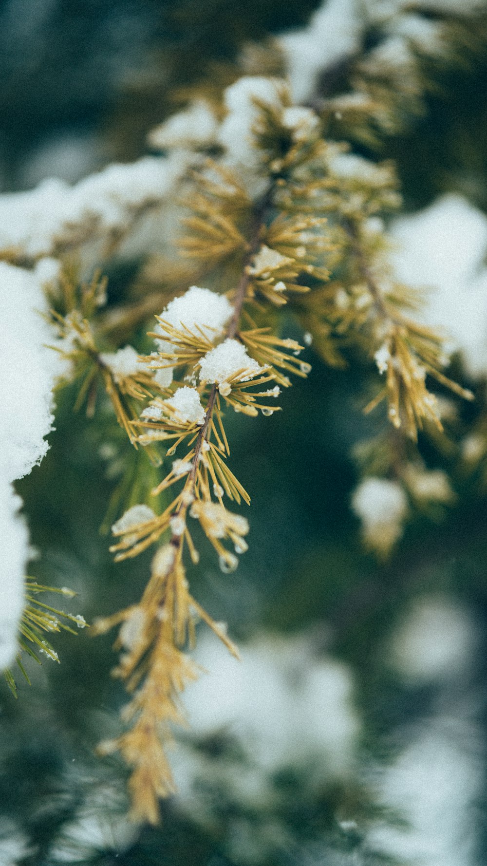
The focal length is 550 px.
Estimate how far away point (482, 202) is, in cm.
26.8
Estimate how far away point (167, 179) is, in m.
0.220
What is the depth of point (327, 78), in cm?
22.8
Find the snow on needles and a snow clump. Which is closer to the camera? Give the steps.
Snow on needles: at (244, 128), depth: about 20.1 cm
Snow clump: at (381, 512), depth: about 22.4 cm
Depths: 20.1 < 22.4
Closer to the camera: snow on needles
